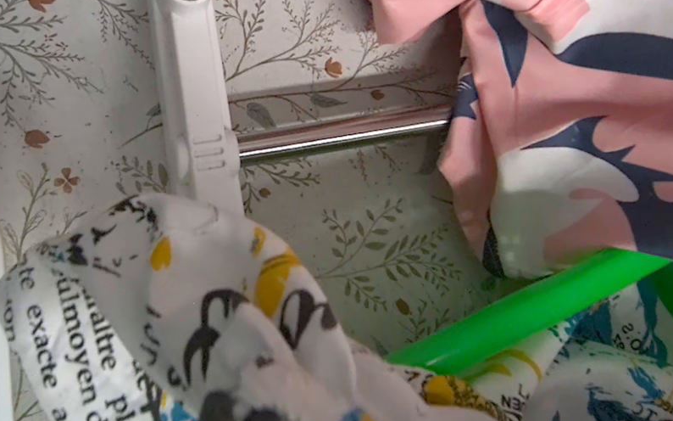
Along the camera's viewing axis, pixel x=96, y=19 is 0.286 m out.
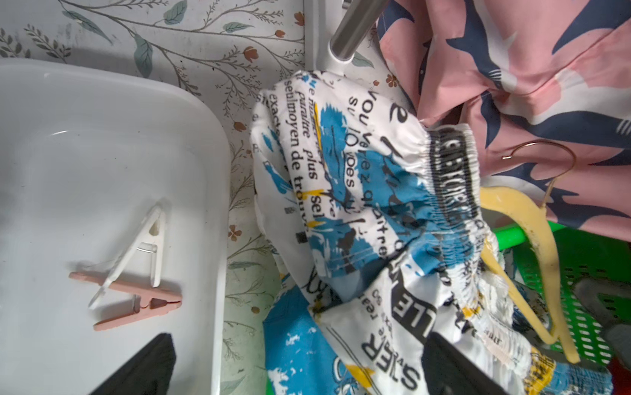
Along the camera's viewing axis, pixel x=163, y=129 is 0.199 m out.
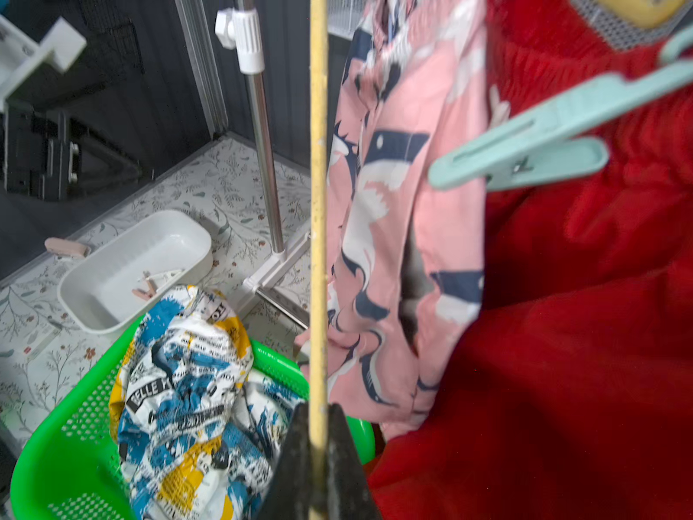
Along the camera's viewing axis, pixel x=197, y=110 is 0.788 m out.
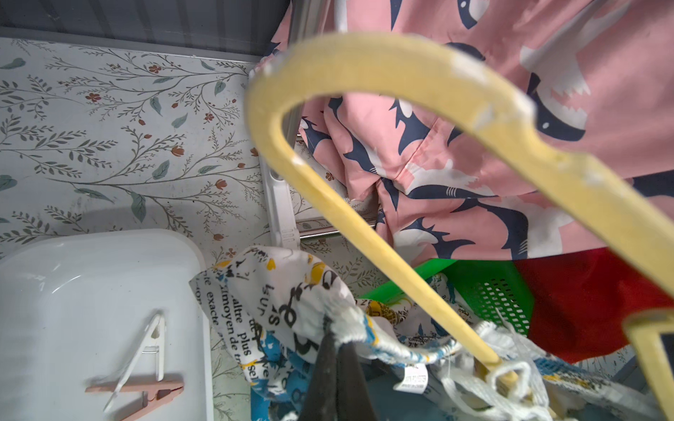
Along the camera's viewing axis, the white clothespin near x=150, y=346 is 0.247 m out.
